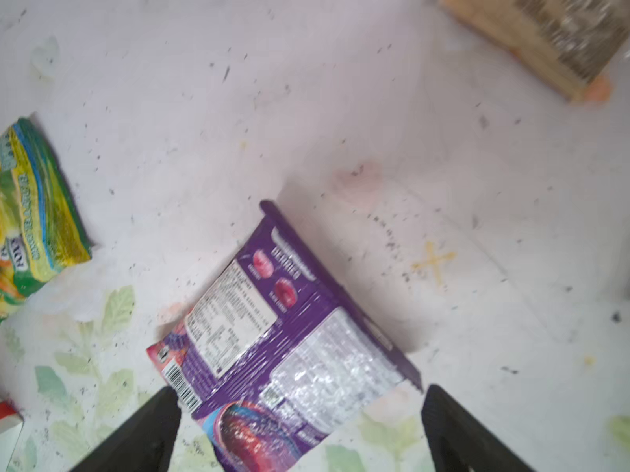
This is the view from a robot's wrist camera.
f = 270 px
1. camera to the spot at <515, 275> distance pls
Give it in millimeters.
162
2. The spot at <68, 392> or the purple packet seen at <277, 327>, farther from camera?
spot at <68, 392>
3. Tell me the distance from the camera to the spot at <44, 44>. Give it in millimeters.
229
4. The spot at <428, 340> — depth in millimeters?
172
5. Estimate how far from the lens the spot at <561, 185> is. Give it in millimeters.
158
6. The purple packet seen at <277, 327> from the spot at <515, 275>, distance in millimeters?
146
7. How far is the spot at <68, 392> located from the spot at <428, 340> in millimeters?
325
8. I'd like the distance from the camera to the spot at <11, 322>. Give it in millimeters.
246
